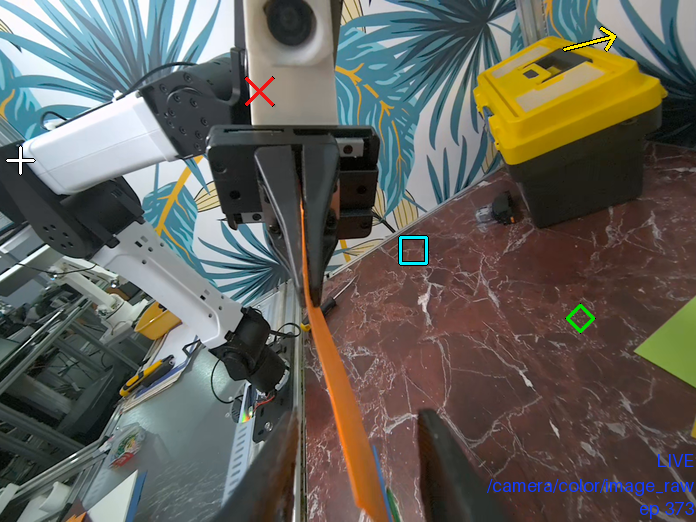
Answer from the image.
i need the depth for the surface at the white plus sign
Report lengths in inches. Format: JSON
{"value_in": 11.9}
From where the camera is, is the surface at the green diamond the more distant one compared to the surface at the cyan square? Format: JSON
{"value": false}
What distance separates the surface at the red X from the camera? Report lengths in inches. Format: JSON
{"value_in": 6.1}
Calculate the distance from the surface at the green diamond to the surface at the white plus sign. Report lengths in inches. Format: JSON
{"value_in": 24.9}
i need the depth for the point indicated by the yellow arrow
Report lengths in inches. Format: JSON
{"value_in": 18.7}
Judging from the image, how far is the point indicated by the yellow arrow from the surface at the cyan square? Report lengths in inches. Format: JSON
{"value_in": 18.8}
